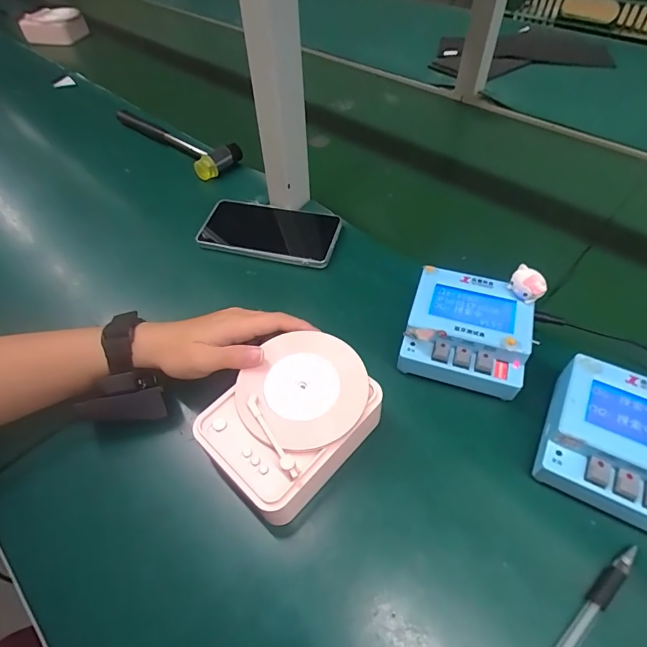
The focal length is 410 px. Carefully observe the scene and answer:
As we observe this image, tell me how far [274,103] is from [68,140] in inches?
33.57

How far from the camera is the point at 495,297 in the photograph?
0.37 meters

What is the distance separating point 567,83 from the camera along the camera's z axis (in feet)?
2.59

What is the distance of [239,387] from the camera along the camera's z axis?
1.057 feet

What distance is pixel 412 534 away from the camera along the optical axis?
45.6 cm

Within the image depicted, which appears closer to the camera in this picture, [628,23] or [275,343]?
[275,343]

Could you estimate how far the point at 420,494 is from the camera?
46.2 centimetres

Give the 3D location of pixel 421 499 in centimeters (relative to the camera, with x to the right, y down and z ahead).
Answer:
(11.1, 19.9, 46.2)

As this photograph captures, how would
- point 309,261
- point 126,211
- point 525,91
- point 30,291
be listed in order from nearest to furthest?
point 309,261 < point 525,91 < point 126,211 < point 30,291

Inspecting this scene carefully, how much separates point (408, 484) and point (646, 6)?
3.890 ft

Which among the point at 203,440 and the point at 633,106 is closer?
the point at 203,440

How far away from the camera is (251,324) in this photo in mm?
347

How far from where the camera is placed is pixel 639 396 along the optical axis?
0.30 metres

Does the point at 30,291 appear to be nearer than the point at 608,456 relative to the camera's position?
No

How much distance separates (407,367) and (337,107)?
54.7cm

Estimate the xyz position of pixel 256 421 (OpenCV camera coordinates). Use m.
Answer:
(-0.048, 0.071, 0.298)

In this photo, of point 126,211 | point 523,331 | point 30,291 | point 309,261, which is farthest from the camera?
point 30,291

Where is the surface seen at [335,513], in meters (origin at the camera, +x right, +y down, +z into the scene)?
(0.014, 0.233, 0.501)

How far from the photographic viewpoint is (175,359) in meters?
0.33

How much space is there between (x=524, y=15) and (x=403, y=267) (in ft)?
3.33

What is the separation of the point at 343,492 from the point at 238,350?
269 millimetres

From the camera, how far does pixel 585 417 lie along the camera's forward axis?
11.61 inches

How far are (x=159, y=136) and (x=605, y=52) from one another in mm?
853
